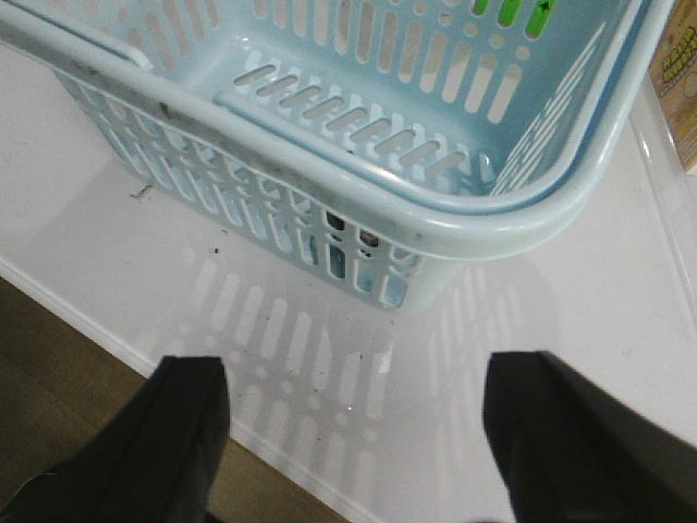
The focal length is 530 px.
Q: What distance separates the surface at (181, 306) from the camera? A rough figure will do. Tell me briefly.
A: The depth is 36 cm.
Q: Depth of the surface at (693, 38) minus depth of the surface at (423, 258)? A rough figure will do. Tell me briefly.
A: Roughly 15 cm farther from the camera.
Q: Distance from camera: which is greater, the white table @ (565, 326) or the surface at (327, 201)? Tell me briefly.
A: It would be the white table @ (565, 326).
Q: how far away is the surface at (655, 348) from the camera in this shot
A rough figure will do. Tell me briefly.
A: It's about 36 cm away.
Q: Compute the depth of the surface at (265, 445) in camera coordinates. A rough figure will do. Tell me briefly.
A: Roughly 33 cm from the viewpoint.
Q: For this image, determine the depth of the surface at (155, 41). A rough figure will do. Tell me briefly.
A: Roughly 38 cm.
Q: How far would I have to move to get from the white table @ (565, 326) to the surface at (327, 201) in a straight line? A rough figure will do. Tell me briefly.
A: About 24 cm apart.
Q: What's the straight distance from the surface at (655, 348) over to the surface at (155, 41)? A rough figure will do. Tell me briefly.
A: My estimate is 40 cm.
